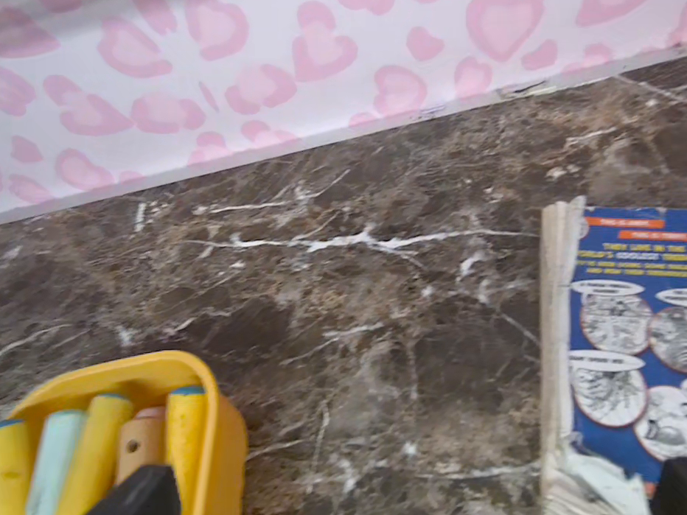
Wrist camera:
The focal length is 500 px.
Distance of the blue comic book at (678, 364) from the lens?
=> Roughly 10.4 inches.
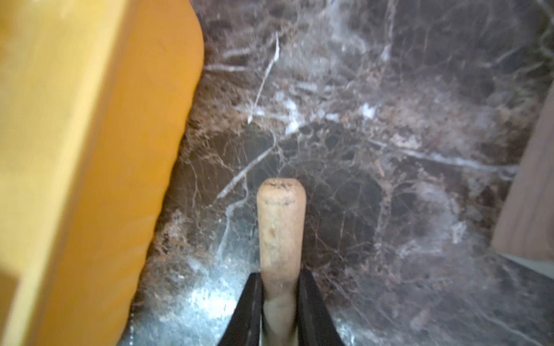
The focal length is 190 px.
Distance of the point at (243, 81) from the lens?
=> Roughly 4.8 inches.
